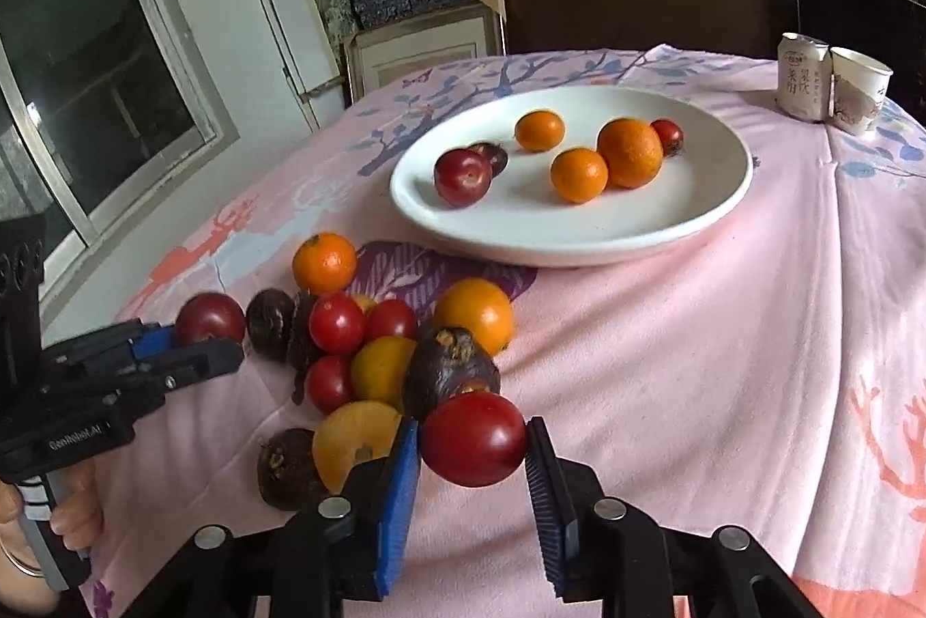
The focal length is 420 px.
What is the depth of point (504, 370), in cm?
19.8
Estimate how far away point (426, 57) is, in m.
1.20
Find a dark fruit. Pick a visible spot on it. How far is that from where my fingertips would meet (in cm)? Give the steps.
Where the fingertips would meet: pixel (477, 439), depth ≈ 12.9 cm
Dark fruit: pixel (450, 364), depth ≈ 15.9 cm
Ahead = object depth - fingertip depth = 15.9 - 12.9 = 3.0 cm
Right of the fingertips ≈ -1.0 cm
Down from the fingertips ≈ -2.1 cm
Total distance = sqrt(ahead^2 + right^2 + down^2) = sqrt(3.0^2 + (-1.0)^2 + (-2.1)^2) = 3.8 cm
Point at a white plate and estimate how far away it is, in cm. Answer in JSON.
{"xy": [522, 222], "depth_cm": 26.2}
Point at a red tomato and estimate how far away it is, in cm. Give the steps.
Pixel: (472, 438)
Edges: (472, 392), (472, 486)
Size in the image = 486 - 392 = 94 px
Actual size ≈ 2.6 cm
Distance from the camera = focal length * actual size / size in the image = 420 * 2.6 / 94 = 11.6 cm
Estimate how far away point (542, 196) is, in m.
0.28
